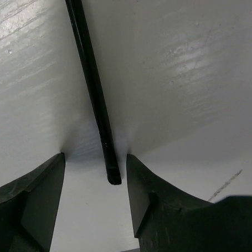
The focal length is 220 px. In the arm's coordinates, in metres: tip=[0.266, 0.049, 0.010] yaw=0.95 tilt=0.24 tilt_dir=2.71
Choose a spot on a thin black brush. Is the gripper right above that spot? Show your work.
Thin black brush: pixel (93, 94)
Going straight down, the gripper lands at: (94, 155)
Gap right in the picture ≈ 0.000 m
Gap up in the picture ≈ 0.049 m
Picture right, in the arm's axes = (cos(yaw), sin(yaw)) = (cos(0.95), sin(0.95)) = (0.582, 0.813)
Picture up, in the arm's axes = (-sin(yaw), cos(yaw)) = (-0.813, 0.582)
Move = gap right * picture right + gap up * picture up = 0.000 * (0.582, 0.813) + 0.049 * (-0.813, 0.582) = (-0.040, 0.029) m
New position = tip + move = (0.266, 0.049) + (-0.040, 0.029) = (0.226, 0.078) m
Length of the move = sqrt((-0.040)^2 + 0.029^2) = 0.049 m
Lined up (within 0.02 m)? 0.049 >= 0.02, so no
